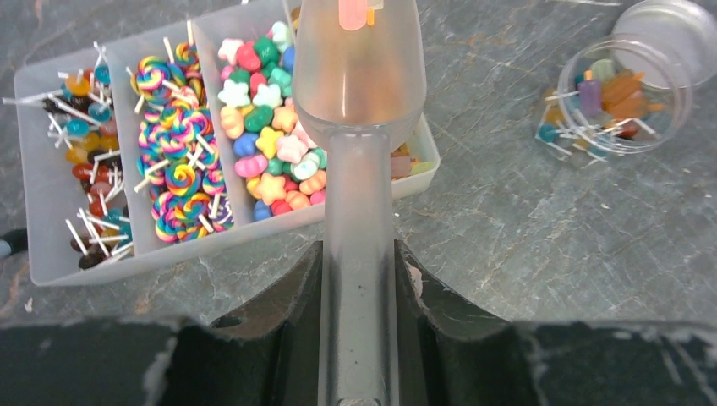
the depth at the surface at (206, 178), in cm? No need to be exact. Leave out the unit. 28
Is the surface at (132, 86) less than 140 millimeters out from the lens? no
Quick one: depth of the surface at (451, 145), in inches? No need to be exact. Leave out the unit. 12
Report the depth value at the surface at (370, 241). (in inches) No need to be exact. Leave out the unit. 5
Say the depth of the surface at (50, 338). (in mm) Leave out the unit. 34
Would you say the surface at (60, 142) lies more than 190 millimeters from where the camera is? yes
